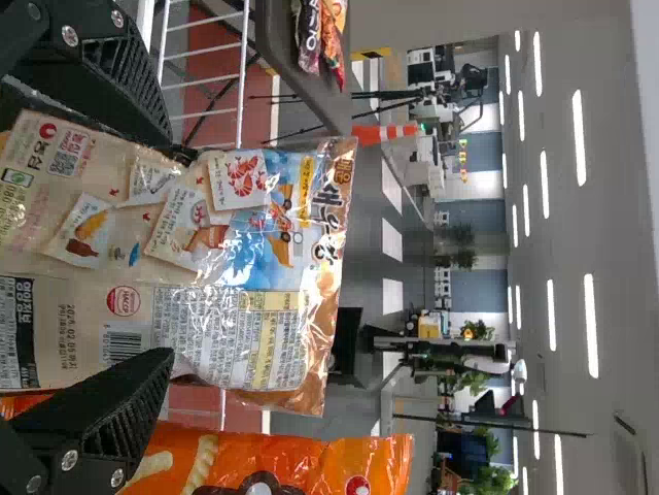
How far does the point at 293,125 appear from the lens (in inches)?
111.57

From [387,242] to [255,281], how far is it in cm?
561.6

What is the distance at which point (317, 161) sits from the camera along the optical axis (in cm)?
23.9

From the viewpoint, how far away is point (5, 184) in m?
0.199

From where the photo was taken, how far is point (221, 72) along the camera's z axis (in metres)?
1.974

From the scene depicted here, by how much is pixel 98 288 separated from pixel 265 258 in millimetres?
82

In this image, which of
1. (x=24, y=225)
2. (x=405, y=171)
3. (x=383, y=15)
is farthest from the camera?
(x=405, y=171)

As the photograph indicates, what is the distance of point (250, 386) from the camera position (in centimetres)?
21.7

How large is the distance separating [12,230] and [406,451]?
0.234m

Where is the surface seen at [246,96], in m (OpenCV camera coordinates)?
(-0.523, -0.891, 2.422)

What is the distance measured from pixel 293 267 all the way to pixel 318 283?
0.018 m

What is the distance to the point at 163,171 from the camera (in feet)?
0.718

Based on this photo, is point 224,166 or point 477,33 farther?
point 477,33

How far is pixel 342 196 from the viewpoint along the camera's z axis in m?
0.247

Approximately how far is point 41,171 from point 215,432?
167 millimetres

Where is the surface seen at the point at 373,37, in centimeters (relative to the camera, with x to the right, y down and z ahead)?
(20.3, -107.8, 209.3)

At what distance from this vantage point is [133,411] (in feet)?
0.401

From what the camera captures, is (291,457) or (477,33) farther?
(477,33)

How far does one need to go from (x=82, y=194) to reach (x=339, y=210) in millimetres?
138

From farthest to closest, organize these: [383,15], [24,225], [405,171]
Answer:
[405,171], [383,15], [24,225]

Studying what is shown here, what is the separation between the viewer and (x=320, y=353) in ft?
0.765

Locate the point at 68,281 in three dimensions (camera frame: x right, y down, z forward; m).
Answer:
(-0.127, 0.017, 0.193)
